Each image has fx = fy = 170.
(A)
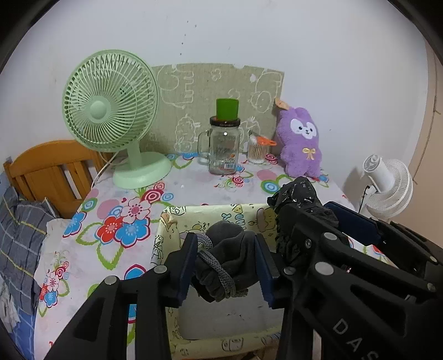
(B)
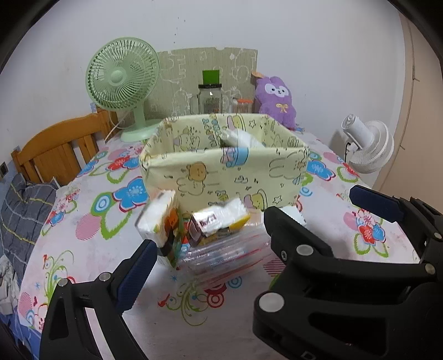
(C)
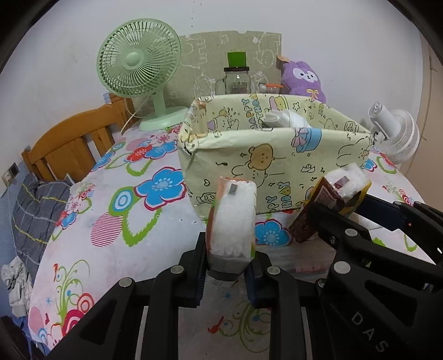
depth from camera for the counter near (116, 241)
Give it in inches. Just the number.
6.8
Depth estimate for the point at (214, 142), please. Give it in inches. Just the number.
4.5
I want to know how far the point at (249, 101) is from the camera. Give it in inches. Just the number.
9.0
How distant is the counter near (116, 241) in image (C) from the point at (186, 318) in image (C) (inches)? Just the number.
4.9
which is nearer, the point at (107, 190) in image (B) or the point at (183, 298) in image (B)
point at (183, 298) in image (B)
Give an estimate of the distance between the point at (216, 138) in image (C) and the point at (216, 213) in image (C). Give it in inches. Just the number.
2.1
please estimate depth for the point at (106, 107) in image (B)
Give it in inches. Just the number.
13.6
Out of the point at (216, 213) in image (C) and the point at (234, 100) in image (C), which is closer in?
point at (216, 213) in image (C)
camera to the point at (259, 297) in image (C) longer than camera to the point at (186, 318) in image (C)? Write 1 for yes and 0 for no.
0
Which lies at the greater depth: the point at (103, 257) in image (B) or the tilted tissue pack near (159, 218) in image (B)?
point at (103, 257) in image (B)
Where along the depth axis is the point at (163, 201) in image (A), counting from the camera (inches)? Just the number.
13.8
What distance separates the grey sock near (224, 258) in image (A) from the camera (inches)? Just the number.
4.4
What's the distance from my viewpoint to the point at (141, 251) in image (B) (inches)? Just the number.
3.6
